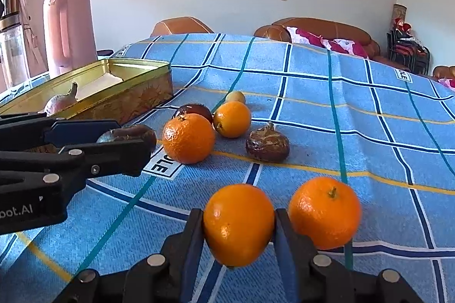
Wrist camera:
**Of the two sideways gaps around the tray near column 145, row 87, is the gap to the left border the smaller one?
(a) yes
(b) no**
(a) yes

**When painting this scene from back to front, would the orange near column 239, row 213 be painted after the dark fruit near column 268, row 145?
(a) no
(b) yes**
(b) yes

